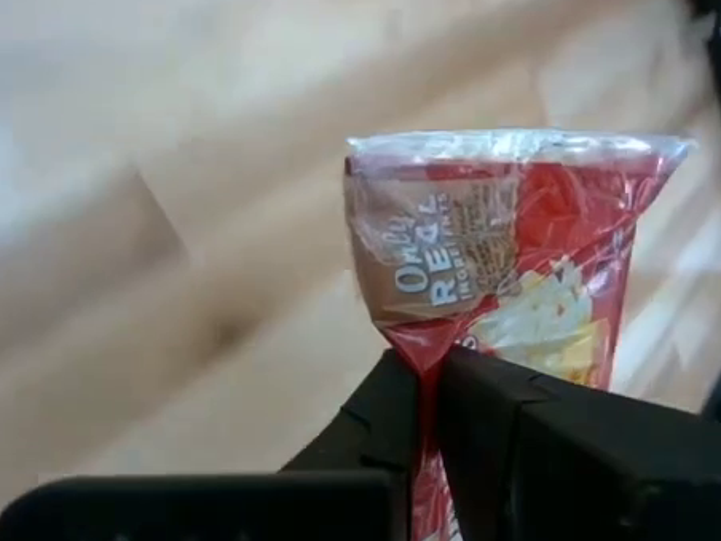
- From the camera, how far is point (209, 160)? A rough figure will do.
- Point (209, 160) sits 25 cm from the camera.
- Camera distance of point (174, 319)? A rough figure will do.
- Looking through the camera, point (174, 319) is about 23 cm away.
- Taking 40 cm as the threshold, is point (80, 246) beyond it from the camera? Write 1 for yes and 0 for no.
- 0
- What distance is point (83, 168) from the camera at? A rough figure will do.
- Point (83, 168) has a depth from the camera of 22 cm.
